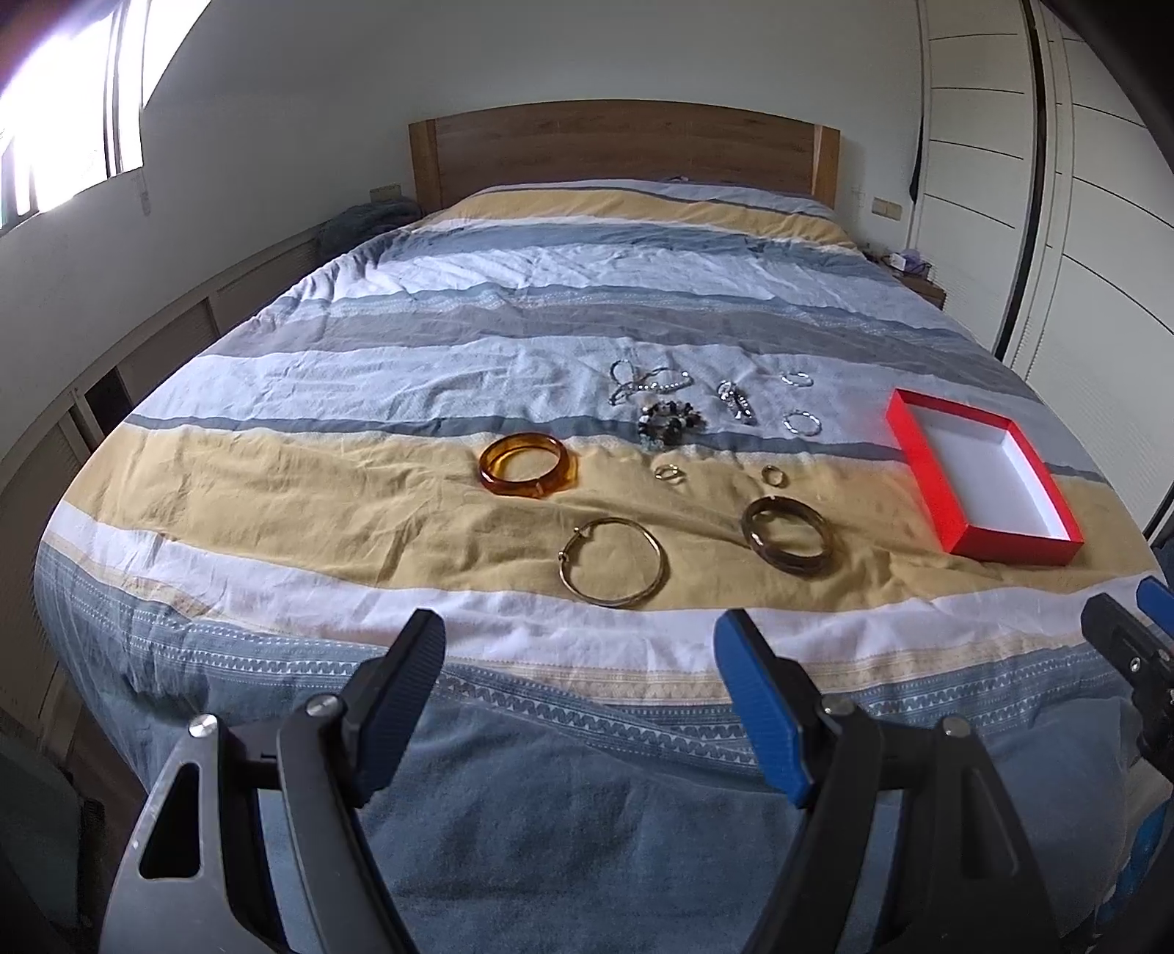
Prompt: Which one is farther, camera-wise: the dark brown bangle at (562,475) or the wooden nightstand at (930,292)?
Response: The wooden nightstand lies farther out.

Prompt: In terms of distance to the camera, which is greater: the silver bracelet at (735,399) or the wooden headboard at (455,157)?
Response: The wooden headboard.

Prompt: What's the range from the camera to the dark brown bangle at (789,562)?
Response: The dark brown bangle at (789,562) sits about 28.2 cm away.

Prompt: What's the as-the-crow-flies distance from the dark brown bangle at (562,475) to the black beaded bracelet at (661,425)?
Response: Around 11.2 cm.

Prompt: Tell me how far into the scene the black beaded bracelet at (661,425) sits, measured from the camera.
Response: 40.7 cm or so.

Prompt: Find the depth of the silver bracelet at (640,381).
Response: Its depth is about 47.4 cm.

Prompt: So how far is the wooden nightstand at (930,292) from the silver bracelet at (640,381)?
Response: Estimated: 186.6 cm.

